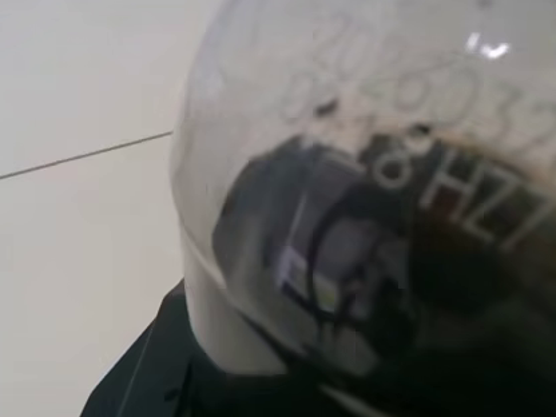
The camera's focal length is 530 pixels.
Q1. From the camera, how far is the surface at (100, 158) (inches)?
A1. 10.8 in.

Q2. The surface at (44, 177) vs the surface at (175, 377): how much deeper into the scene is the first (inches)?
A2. Approximately 7.6 in.

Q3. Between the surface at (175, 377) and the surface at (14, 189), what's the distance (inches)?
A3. Best guess: 8.5 in.

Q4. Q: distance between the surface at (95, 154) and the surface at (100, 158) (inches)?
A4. About 0.3 in, straight-line.

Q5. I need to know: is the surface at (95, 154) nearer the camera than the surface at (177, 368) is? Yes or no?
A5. no

